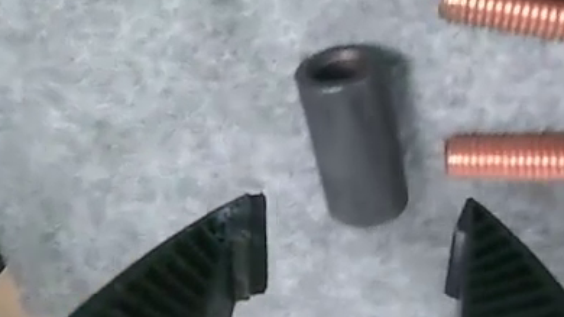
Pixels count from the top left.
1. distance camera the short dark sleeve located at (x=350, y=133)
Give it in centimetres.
The short dark sleeve located at (x=350, y=133) is at a depth of 13.3 cm.
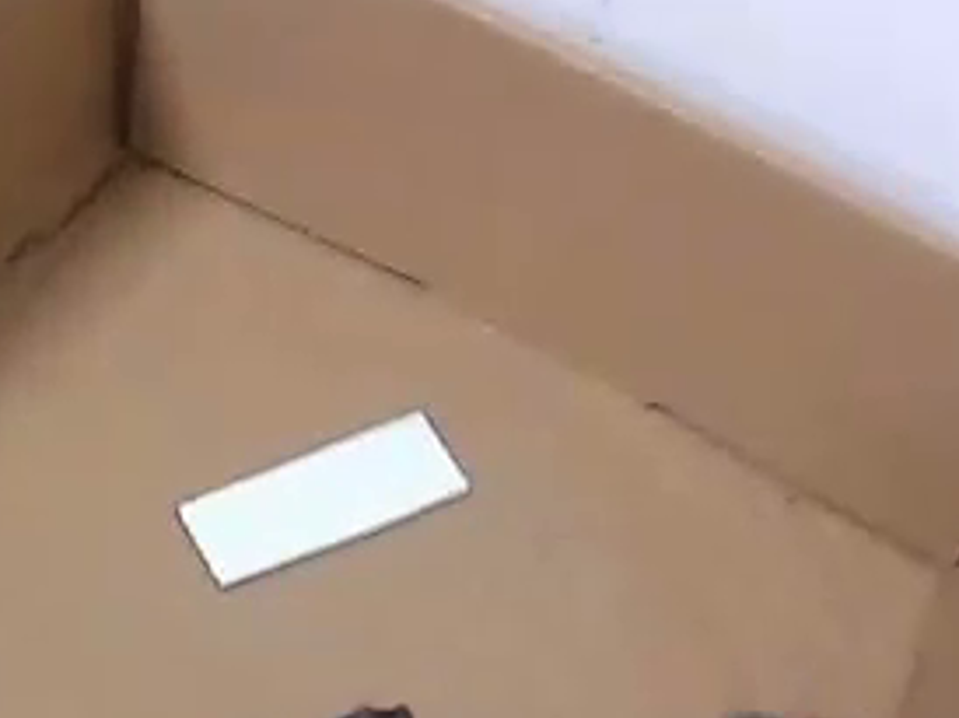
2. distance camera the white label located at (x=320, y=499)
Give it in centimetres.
The white label located at (x=320, y=499) is at a depth of 27.6 cm.
